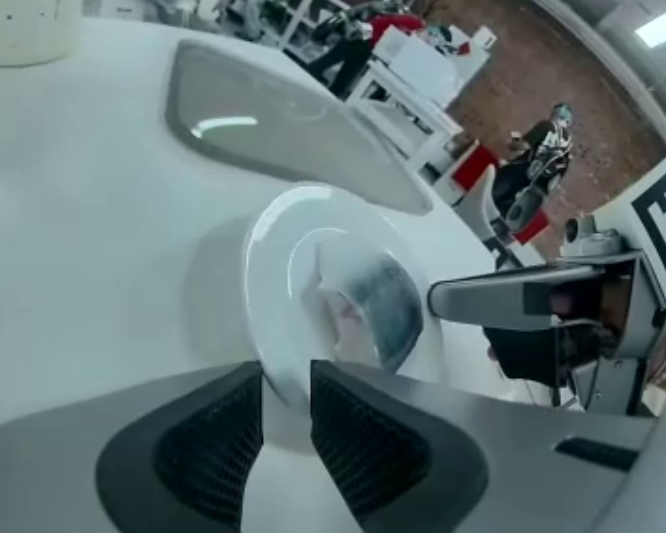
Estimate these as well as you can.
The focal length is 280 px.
(1) does the point at (228, 396) exceed 2 inches in distance from the camera
Yes or no?
Solution: Yes
(2) Would the point at (207, 462) be more than 1 inch from the camera in this shot? Yes or no?
Solution: Yes
(3) Measure the straight-line distance from the point at (375, 223) to the point at (503, 64). Report lengths in inches.
Solution: 144.4 inches
(4) Tell me if the point at (514, 370) is nearer to the camera than 20 inches. Yes or no?
Solution: Yes
(5) What's the distance to the point at (273, 121) from the camera position (inches)?
Solution: 10.8 inches
(6) How far does the point at (44, 87) lie from the point of view of this shot (inches)?
Solution: 4.6 inches
(7) Tell me how far into the scene the point at (375, 223) sits, measured from the camera. Report lengths in inches.
Solution: 7.6 inches
